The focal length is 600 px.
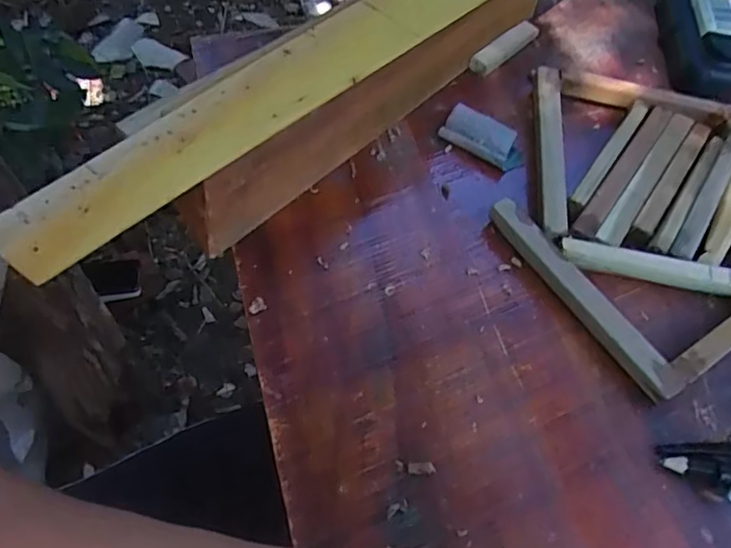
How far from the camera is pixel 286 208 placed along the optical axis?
317mm

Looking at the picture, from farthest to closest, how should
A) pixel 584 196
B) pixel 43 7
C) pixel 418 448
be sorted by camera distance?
pixel 43 7
pixel 584 196
pixel 418 448

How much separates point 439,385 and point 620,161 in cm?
17.5

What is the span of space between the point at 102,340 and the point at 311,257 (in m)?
0.705

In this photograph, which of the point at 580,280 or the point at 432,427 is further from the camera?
the point at 580,280

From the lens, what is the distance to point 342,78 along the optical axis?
277 millimetres

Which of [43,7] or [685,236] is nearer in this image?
[685,236]

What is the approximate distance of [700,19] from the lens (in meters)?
0.408

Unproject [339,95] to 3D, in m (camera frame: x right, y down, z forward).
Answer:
(-0.012, -0.083, 0.279)

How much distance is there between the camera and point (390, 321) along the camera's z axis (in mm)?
284

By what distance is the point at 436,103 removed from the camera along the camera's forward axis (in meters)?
0.371

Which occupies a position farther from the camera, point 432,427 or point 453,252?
point 453,252

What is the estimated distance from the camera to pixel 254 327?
27.7 centimetres

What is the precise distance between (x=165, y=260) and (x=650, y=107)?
1136 mm

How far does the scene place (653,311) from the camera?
0.300 m

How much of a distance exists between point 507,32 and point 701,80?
127mm

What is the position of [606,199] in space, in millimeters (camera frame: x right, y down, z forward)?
(129, -40, 321)

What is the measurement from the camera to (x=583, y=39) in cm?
42.6

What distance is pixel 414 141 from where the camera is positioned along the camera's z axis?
0.349 m

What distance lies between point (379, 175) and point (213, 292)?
1027 mm

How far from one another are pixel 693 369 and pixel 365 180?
7.31 inches

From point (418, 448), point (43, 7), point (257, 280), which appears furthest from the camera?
point (43, 7)

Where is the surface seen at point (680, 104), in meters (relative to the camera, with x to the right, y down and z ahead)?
(0.195, -0.105, 0.371)
